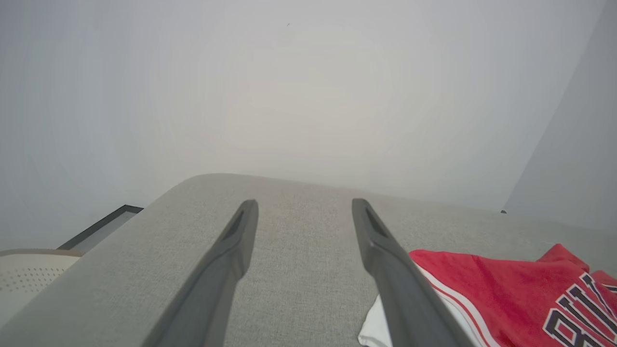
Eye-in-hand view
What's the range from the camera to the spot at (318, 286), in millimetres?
about 275 mm

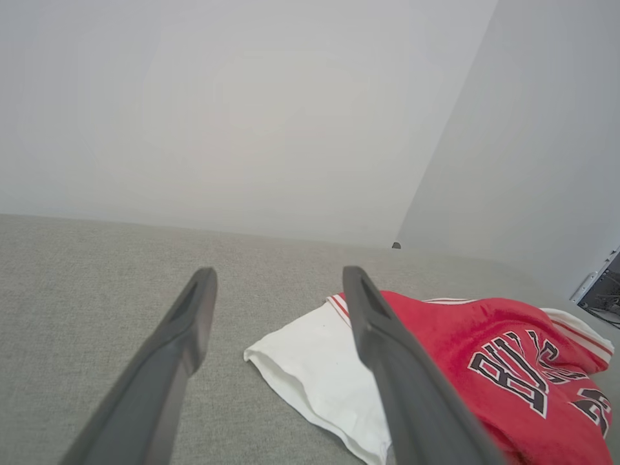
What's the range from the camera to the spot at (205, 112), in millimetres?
about 578 mm

